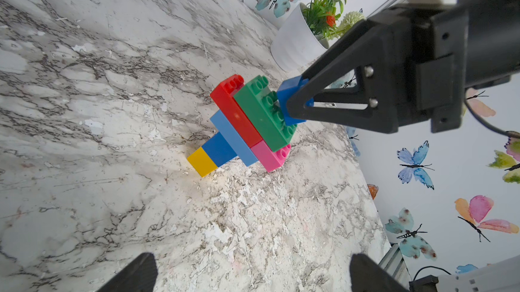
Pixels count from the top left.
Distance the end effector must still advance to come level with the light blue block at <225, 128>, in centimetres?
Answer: Still 11 cm.
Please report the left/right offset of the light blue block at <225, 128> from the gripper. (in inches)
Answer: Estimate: 1 in left.
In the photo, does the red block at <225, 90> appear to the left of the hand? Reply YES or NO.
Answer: YES
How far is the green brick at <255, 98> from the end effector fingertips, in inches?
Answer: Around 4 in to the green brick at <255, 98>.
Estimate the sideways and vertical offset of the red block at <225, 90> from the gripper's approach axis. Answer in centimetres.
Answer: It's 2 cm left and 5 cm up in the gripper's frame.
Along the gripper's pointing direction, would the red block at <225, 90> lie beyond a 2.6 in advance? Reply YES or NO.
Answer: YES
